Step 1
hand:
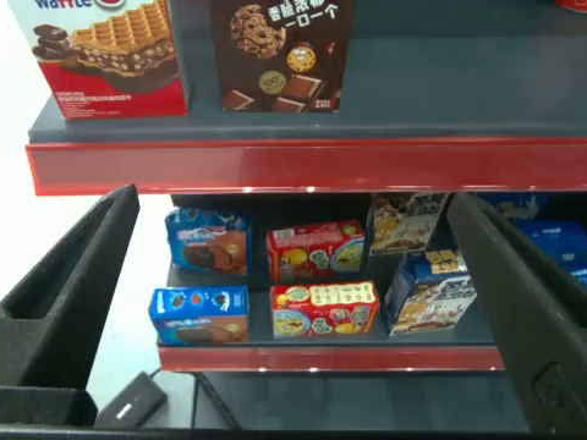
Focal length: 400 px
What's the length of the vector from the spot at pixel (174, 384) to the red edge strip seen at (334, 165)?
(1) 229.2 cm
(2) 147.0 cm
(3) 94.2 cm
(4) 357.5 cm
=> 3
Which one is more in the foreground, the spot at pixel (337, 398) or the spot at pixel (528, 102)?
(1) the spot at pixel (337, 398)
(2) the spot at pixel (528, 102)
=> 2
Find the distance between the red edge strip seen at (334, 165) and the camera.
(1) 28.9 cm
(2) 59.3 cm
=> 1
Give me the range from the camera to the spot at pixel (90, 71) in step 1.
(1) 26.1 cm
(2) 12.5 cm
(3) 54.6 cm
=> 1
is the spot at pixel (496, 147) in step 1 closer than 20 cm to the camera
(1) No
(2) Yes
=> 1
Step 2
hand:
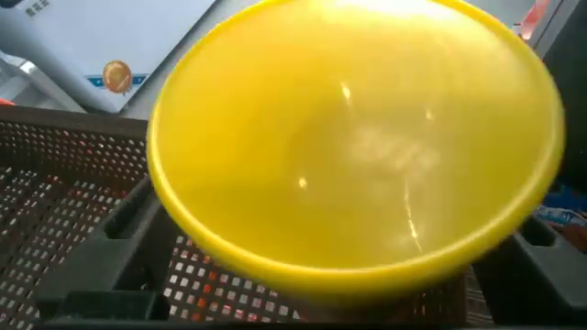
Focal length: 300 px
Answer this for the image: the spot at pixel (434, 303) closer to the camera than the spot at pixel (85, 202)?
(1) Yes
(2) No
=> 1
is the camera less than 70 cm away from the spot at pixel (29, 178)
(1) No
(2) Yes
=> 2
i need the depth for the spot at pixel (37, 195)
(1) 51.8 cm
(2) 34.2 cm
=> 2
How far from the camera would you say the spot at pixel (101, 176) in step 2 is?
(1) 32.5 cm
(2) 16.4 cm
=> 1
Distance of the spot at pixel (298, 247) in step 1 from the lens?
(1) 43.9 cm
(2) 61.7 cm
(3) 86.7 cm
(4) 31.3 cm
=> 2
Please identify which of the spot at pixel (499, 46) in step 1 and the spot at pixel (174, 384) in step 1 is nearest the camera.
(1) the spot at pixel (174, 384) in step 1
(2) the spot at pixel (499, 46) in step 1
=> 2
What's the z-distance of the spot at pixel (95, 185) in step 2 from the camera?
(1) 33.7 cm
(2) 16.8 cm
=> 1
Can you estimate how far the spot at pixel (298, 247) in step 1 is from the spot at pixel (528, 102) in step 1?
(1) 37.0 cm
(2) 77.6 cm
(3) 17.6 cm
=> 1
